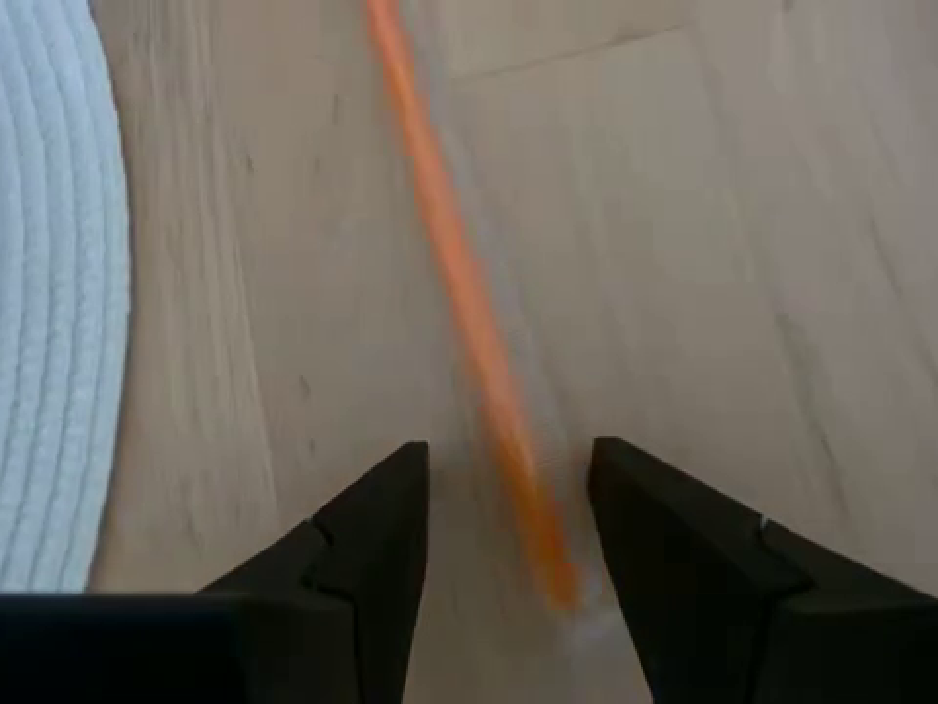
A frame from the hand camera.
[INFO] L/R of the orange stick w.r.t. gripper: left
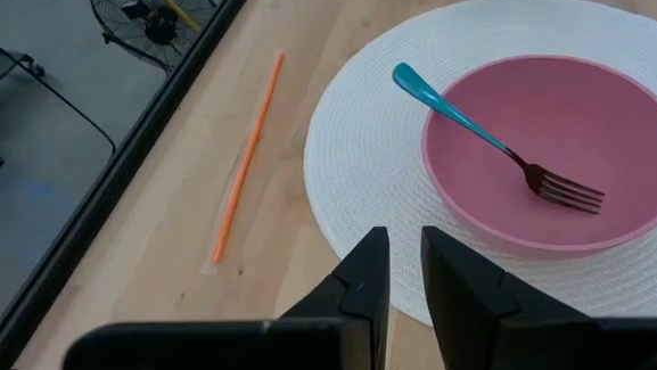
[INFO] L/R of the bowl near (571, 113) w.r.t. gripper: right
